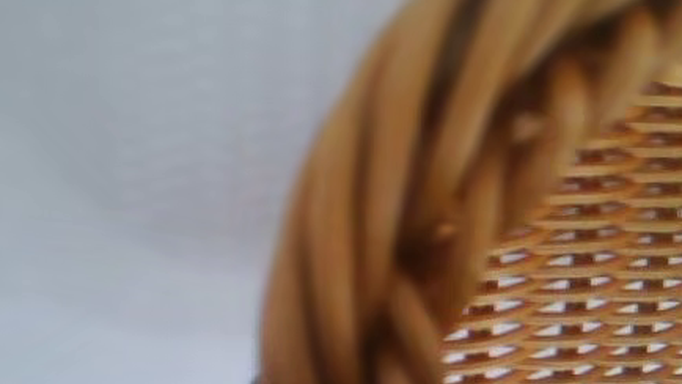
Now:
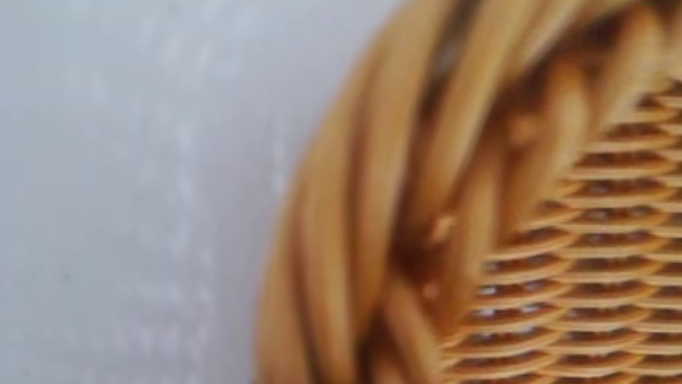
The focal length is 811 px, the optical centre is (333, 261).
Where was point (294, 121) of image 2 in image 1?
[274, 40]
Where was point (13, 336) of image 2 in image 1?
[40, 168]
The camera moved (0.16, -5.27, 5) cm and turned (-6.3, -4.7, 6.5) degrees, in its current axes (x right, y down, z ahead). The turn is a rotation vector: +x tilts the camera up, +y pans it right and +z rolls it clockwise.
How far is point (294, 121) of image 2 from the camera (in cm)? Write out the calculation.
In image 1: (274, 40)
Lens distortion: small
Corrected for the turn = (274, 40) rotated by (6.3, 4.7, -6.5) degrees = (309, -53)
Shift in y = -53 - 121 = -174 px
Pixels from centre = -53 - 261 = -314 px
Depth = (focal length × move down - pixels from centre × move ahead) / shift = (811 × (-5.27) - (-314) × 5) / (-174) = (-4273.97 - (-1570)) / (-174) = -2703.97 / (-174) = 15.5 cm
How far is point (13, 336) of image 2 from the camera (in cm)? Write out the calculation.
In image 1: (40, 168)
Lens distortion: small
Corrected for the turn = (40, 168) rotated by (6.3, 4.7, -6.5) degrees = (96, 110)
Shift in y = 110 - 336 = -226 px
Pixels from centre = 110 - 261 = -151 px
Depth = (focal length × move down - pixels from centre × move ahead) / shift = (811 × (-5.27) - (-151) × 5) / (-226) = (-4273.97 - (-755)) / (-226) = -3518.97 / (-226) = 15.6 cm
